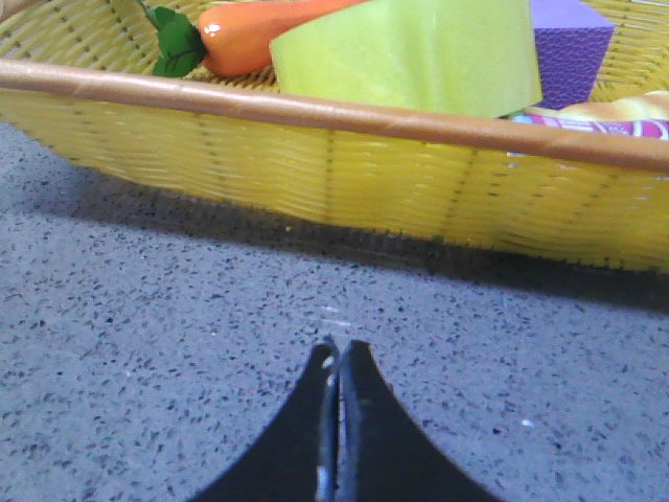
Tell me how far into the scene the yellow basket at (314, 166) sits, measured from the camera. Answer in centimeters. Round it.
Approx. 18 cm
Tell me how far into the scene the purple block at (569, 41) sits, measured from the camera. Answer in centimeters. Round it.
Approx. 28 cm
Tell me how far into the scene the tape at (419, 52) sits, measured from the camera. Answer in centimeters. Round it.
Approx. 18 cm
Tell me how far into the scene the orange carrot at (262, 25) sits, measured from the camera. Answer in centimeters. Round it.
Approx. 32 cm
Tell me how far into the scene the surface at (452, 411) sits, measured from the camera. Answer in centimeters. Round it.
Approx. 16 cm
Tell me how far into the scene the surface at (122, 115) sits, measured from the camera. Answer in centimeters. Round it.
Approx. 18 cm
